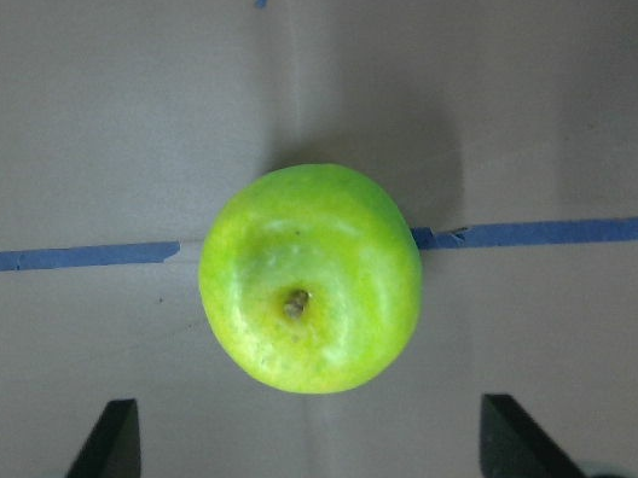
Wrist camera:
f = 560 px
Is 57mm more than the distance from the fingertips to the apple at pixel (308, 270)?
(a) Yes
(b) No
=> (a) Yes
